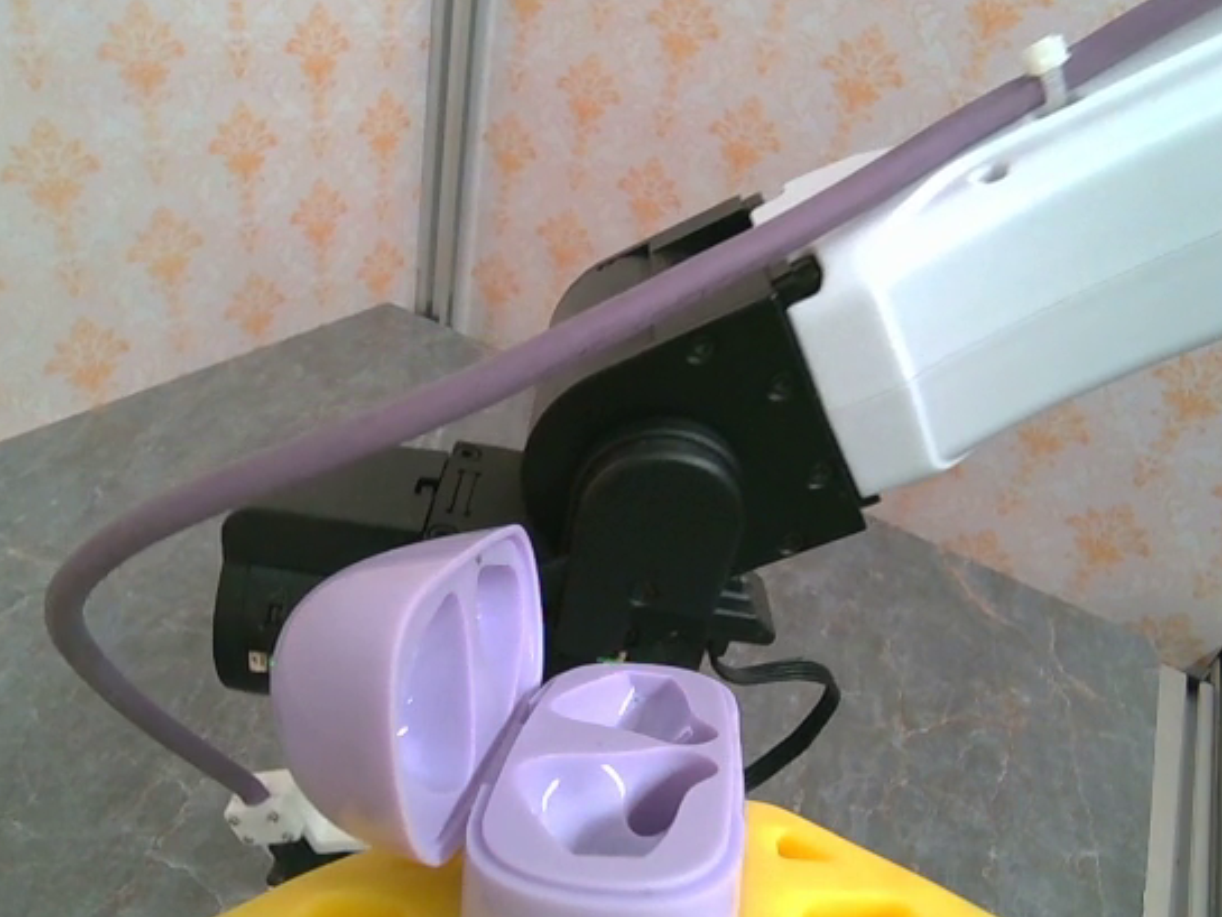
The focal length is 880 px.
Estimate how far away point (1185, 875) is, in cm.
45.8
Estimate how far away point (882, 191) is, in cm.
16.0
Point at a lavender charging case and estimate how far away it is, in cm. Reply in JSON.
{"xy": [588, 790], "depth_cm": 7.3}
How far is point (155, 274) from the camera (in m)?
0.620
